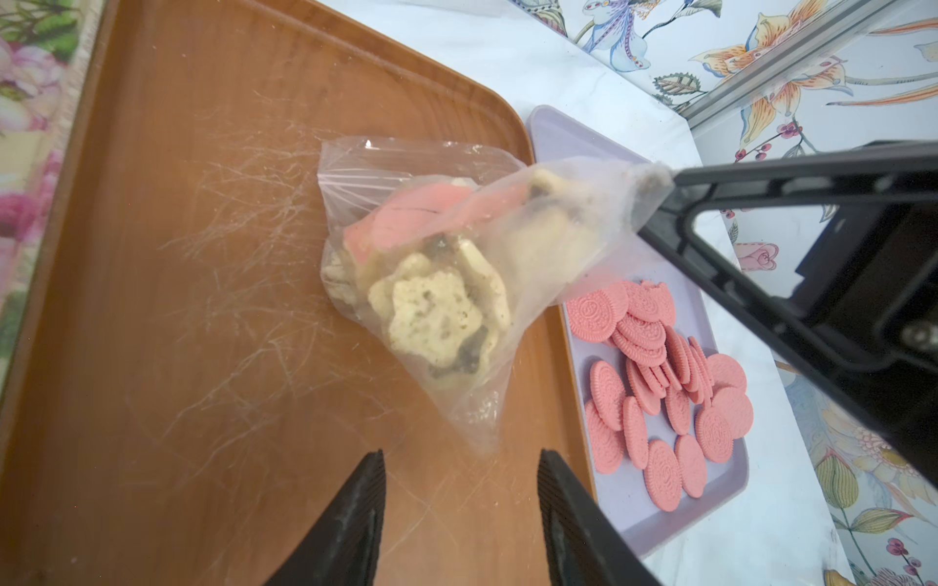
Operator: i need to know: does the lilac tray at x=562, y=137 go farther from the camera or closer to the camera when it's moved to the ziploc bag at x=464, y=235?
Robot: closer
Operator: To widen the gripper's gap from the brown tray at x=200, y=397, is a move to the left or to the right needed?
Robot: right
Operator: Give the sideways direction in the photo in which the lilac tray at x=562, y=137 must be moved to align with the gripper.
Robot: left
